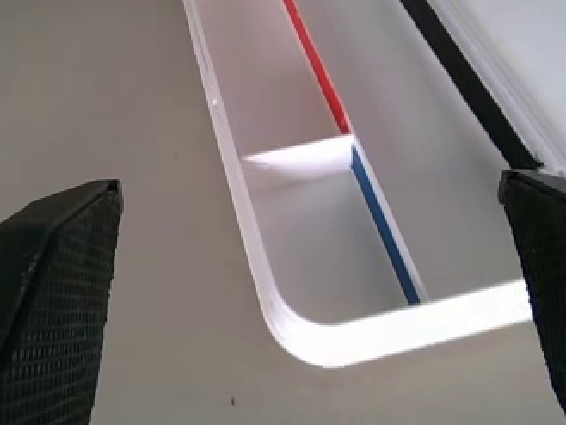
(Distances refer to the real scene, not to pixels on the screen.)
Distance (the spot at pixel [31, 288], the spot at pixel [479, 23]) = 8.0 inches
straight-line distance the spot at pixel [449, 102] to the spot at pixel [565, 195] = 5.9 inches
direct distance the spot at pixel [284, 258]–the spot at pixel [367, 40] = 3.9 inches
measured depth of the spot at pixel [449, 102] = 9.1 inches
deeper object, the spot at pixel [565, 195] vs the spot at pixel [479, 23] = the spot at pixel [479, 23]
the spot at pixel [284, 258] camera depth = 8.0 inches
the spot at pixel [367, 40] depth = 10.0 inches
